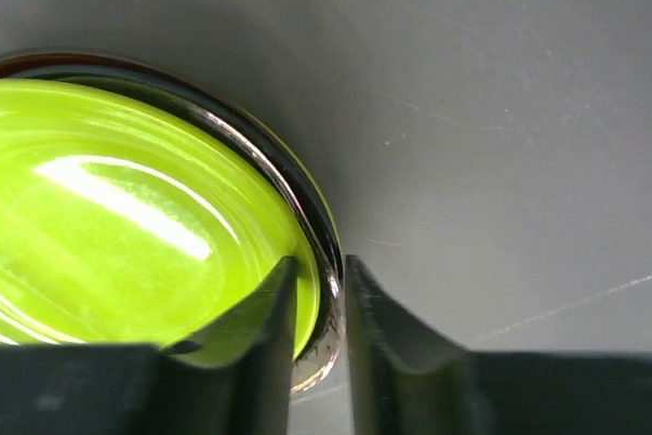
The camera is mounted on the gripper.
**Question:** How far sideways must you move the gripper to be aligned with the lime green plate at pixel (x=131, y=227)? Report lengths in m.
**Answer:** left 0.069 meters

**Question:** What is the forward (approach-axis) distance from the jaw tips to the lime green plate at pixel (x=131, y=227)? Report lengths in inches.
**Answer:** ~0.5 inches

